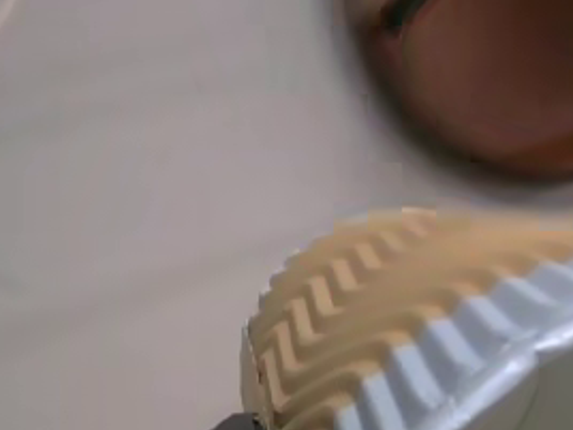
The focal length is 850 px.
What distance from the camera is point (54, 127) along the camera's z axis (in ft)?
0.64

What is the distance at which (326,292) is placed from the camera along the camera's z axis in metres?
0.09

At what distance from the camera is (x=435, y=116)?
0.22 metres

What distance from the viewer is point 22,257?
0.613ft

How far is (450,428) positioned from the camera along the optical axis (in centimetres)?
6.1

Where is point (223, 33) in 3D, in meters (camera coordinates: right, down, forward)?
(-0.016, -0.044, 0.213)

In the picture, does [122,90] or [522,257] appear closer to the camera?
[522,257]

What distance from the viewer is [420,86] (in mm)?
220

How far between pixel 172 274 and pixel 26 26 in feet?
0.22

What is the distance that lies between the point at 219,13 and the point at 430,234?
0.14m

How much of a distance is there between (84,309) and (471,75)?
0.11 m

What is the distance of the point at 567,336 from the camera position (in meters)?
0.06

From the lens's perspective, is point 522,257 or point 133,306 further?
point 133,306

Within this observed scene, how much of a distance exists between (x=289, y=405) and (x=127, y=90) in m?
0.14

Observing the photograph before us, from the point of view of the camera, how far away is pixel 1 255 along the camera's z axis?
0.19m

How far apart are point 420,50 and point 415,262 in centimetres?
14.6

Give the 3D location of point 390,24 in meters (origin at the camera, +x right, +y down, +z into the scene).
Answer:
(0.025, -0.046, 0.218)

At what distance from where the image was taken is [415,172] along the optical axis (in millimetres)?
222

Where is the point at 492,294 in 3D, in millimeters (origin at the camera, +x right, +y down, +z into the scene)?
(16, 6, 69)
